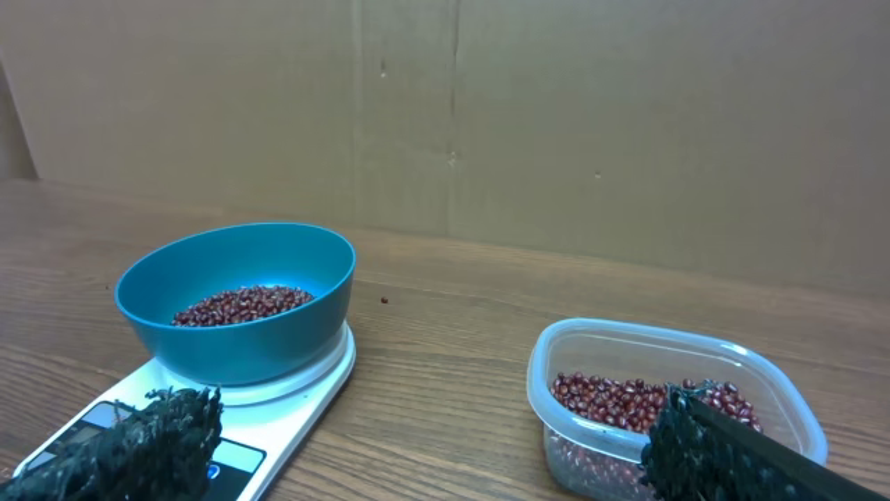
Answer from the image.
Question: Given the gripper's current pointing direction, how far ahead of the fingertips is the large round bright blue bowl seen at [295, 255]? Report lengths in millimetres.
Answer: 300

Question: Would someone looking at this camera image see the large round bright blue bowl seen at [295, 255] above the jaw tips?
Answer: yep

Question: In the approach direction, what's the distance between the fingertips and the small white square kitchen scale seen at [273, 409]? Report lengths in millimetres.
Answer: 164

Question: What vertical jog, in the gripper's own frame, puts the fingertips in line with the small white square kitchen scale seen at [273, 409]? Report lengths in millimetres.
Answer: down: 160

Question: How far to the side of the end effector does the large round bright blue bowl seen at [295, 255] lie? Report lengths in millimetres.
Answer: left: 136

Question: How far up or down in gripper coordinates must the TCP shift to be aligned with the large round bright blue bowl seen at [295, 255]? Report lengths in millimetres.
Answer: down: 106

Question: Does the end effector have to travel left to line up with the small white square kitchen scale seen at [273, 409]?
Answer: yep

